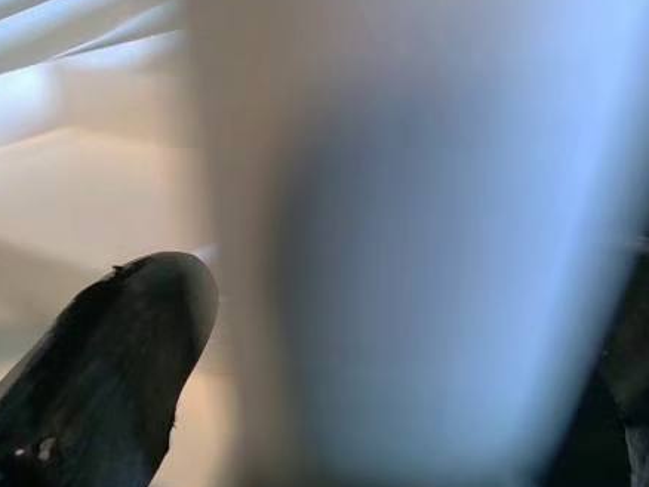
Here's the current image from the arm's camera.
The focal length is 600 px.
| camera depth of the spot at column 67, row 378 | 0.07 metres. |
| the spot at column 145, row 295 camera depth | 0.08 metres. |
| the spot at column 162, row 372 depth from viewpoint | 0.08 metres. |
| the spot at column 37, row 398 camera range | 0.06 metres. |
| depth at the spot at column 643, row 338 | 0.08 metres. |
